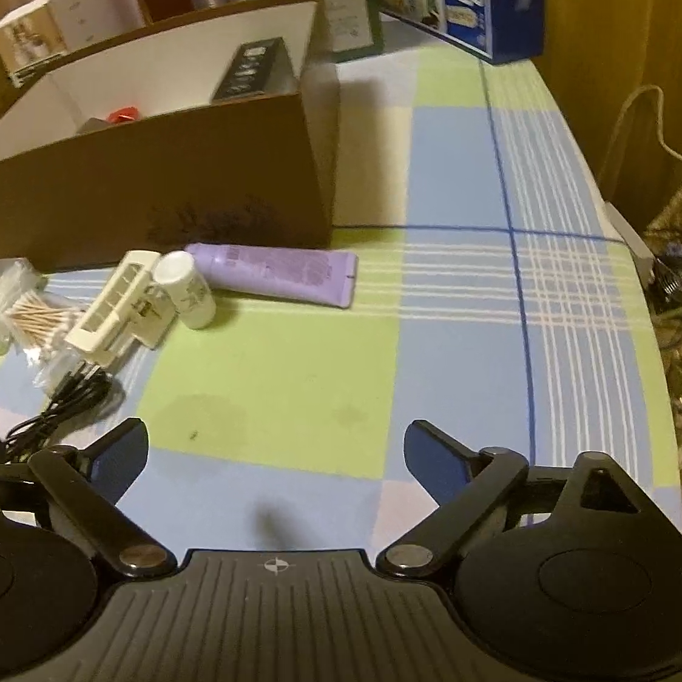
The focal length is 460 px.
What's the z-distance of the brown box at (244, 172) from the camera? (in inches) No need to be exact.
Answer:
10
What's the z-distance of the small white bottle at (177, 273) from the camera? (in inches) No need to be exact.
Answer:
10
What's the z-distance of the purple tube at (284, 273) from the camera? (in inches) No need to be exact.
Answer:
11
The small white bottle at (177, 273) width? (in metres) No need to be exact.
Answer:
0.02
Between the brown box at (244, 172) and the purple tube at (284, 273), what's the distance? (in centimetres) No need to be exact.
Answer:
7
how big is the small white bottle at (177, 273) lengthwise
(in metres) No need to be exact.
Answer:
0.05
